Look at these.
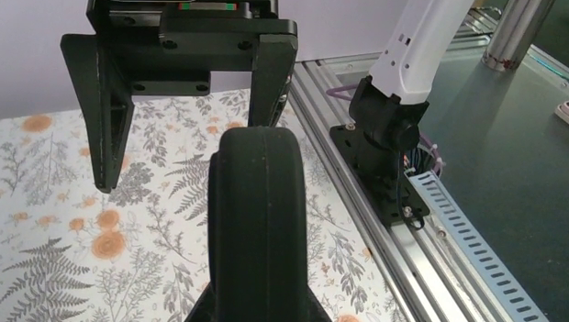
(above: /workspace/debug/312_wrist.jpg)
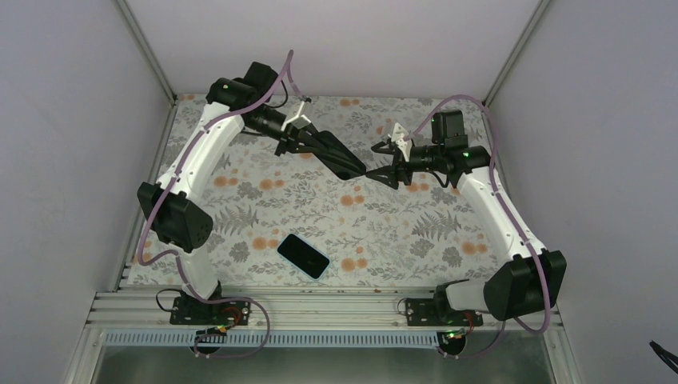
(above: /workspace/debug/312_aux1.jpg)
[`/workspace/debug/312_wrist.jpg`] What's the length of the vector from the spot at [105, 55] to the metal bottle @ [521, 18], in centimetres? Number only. 81.7
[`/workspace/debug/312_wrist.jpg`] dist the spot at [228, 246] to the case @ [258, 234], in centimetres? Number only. 0.5
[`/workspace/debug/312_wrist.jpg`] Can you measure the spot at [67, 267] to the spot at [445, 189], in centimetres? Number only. 51.8
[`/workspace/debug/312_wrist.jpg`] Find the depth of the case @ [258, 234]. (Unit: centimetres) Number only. 6.1
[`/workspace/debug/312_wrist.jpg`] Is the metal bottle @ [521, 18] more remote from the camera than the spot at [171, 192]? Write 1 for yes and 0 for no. 1
